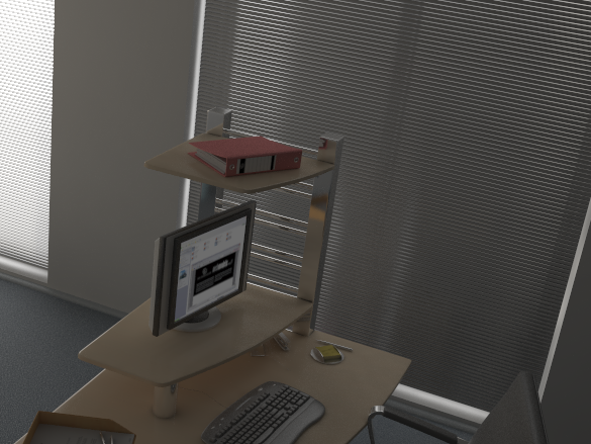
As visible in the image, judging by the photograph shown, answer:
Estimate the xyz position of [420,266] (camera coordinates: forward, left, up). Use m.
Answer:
(4.37, -0.61, -0.22)

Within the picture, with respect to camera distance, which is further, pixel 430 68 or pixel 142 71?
pixel 142 71

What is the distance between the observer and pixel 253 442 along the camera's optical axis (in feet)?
9.54

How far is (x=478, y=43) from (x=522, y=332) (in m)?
1.37

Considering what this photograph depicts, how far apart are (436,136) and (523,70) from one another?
0.49 m

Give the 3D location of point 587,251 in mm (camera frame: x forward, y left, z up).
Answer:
(3980, -1285, -129)

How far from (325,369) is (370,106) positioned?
54.2 inches

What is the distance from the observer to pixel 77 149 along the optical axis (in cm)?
482

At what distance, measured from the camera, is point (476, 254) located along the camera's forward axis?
4.24m

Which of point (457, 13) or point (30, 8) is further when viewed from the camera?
point (30, 8)

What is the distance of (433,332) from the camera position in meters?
4.45

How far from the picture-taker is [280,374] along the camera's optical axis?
3.34 m

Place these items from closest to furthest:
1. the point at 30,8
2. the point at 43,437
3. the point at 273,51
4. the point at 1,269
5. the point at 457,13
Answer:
the point at 43,437, the point at 457,13, the point at 273,51, the point at 30,8, the point at 1,269

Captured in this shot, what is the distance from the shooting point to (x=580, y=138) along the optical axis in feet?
12.8

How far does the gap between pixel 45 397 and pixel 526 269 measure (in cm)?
235

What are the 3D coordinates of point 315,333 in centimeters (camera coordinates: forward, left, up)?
(367, -8, -45)

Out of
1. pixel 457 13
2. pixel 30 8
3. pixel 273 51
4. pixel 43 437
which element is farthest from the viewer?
pixel 30 8

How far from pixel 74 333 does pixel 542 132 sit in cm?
263

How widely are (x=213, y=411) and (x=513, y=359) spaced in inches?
72.5

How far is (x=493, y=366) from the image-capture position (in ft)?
14.4

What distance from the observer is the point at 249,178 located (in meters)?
3.09

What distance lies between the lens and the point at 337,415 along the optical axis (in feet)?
10.3

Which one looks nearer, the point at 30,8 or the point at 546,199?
the point at 546,199
